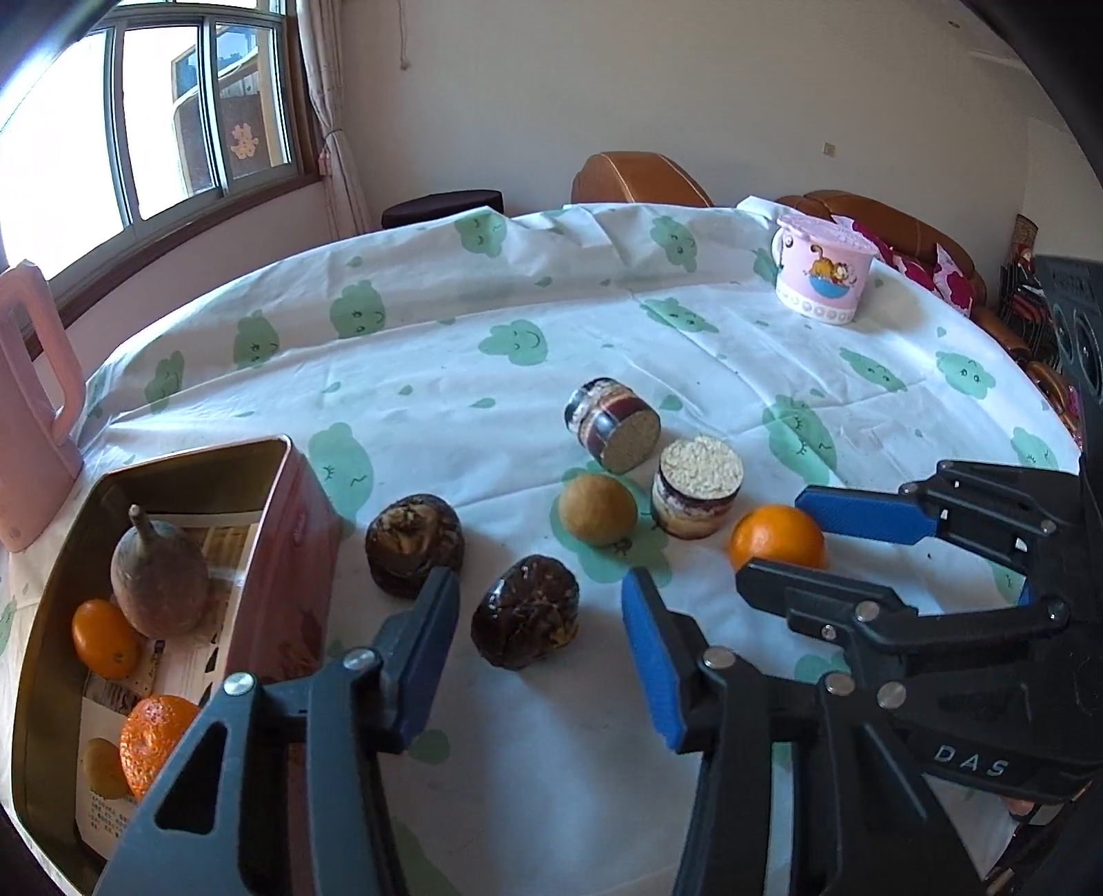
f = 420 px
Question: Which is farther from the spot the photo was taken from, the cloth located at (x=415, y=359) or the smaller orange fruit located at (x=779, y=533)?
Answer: cloth

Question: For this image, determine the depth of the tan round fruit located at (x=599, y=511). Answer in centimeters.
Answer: 14.6

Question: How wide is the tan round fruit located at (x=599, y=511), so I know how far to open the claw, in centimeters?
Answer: 2.9

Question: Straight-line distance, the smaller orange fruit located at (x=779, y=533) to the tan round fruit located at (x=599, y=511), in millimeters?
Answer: 64

